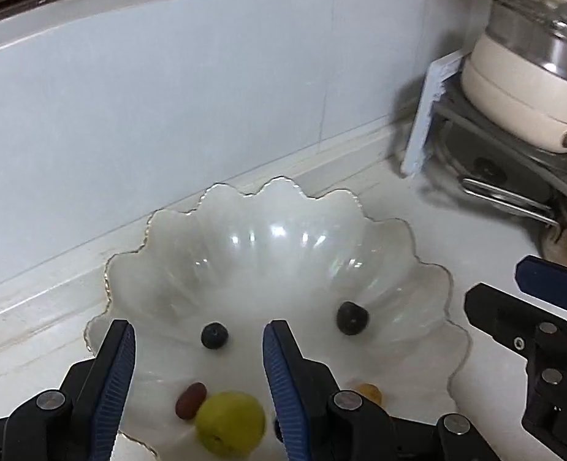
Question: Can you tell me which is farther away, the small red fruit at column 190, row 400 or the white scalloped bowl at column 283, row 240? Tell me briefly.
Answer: Farther: the white scalloped bowl

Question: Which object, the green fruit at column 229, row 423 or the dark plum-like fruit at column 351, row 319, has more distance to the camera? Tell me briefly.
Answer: Farther: the dark plum-like fruit

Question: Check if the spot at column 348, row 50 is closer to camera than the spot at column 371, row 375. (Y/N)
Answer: N.

